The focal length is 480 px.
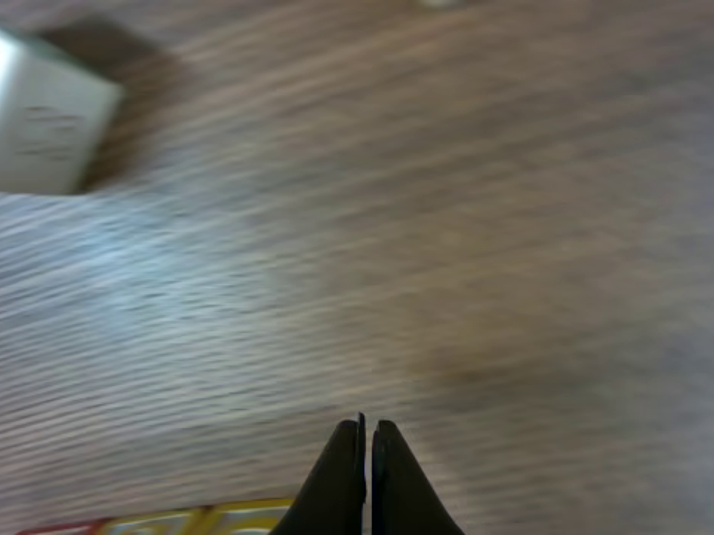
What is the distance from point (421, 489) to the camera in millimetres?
65

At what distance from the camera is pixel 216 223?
0.391 ft

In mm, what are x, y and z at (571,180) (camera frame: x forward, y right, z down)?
(105, 47, -19)

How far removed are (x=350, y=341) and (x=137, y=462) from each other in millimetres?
68

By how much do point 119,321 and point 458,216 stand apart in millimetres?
90

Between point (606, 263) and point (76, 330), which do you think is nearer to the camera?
point (606, 263)

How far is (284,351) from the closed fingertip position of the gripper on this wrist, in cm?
3.5

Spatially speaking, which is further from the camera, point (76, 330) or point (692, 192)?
point (76, 330)

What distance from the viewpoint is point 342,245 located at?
115 mm

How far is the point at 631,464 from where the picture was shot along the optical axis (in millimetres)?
109

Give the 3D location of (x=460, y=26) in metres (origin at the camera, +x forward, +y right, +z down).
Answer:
(0.105, 0.023, -0.053)

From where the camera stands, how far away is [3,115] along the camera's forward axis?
9.3 centimetres

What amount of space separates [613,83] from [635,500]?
0.310ft

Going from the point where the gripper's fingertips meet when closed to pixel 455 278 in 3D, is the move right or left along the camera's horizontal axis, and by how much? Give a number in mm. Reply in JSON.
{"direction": "right", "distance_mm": 21}

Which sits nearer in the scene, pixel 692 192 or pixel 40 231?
pixel 692 192

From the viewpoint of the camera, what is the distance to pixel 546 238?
4.21 inches

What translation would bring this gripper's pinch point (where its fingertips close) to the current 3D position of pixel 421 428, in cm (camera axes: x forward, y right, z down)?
(2.1, 1.4, 0.4)

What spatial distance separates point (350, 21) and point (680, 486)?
0.130 meters

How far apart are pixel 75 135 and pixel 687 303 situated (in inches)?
5.64

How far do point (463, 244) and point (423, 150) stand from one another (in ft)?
0.076

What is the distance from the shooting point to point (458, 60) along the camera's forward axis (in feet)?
0.347

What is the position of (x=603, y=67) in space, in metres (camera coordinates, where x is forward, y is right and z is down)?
(0.101, 0.053, -0.043)

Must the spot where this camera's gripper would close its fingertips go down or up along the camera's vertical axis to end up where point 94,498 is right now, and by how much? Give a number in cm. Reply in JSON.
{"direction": "down", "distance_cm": 2.9}

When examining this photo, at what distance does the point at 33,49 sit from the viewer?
0.093 meters

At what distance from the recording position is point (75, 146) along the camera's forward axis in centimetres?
11.4
